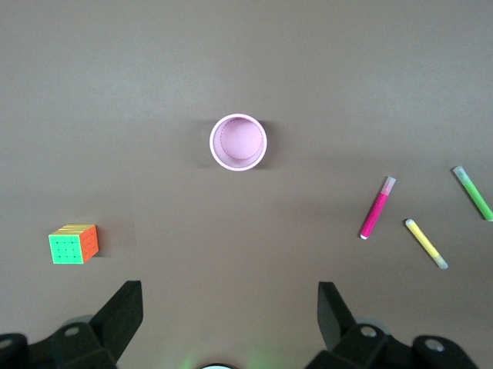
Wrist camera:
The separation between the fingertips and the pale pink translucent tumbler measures 42.4 cm.
